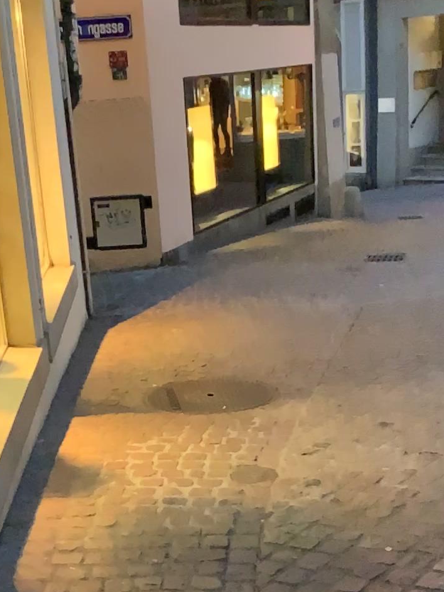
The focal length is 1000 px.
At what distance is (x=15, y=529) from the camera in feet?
11.5

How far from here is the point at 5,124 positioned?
4751 millimetres

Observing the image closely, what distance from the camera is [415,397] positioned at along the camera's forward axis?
4753 millimetres

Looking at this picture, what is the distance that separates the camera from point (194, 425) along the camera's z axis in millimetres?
4647

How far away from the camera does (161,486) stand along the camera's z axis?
3.88 m

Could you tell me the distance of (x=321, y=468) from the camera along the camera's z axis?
3950 millimetres

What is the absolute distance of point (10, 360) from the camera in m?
4.70

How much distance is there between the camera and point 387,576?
294cm
